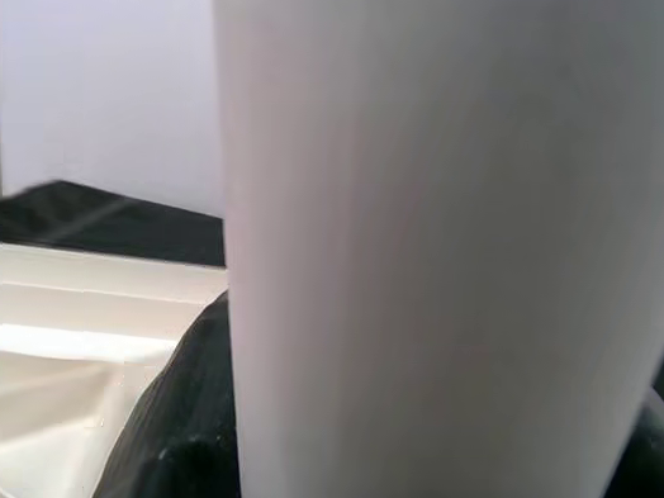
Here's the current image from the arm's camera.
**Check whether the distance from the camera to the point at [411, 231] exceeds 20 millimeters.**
yes

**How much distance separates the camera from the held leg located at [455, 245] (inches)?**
About 2 inches.

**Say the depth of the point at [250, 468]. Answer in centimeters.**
That's 6 centimeters.

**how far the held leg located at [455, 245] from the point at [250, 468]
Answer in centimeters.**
Roughly 4 centimeters in a straight line.

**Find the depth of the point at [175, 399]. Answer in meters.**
Depth: 0.06 meters.

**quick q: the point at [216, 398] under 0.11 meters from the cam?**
yes

